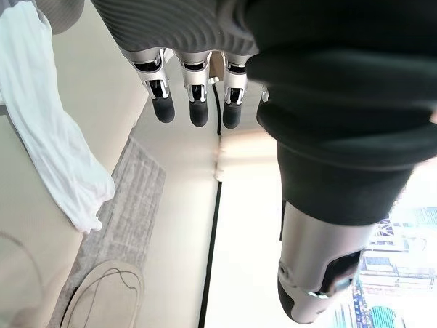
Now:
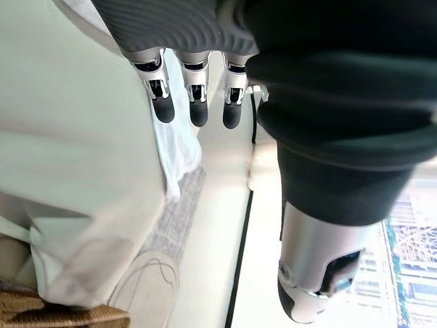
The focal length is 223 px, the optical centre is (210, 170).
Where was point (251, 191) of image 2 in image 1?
[219, 182]
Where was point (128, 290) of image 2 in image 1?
[84, 304]
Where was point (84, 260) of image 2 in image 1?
out of view
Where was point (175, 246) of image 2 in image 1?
[136, 251]
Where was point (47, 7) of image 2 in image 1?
out of view
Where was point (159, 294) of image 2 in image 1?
[121, 300]
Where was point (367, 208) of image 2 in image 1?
on the gripper
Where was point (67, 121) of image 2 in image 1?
out of view
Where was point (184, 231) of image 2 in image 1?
[145, 235]
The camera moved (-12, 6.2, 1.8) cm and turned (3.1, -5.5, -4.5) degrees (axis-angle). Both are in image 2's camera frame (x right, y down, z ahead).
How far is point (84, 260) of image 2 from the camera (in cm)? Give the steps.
In image 1: out of view, so can't triangulate
Estimated depth: about 34.8 cm
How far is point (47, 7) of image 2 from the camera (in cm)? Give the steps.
In image 1: out of view, so can't triangulate
Estimated depth: about 18.2 cm
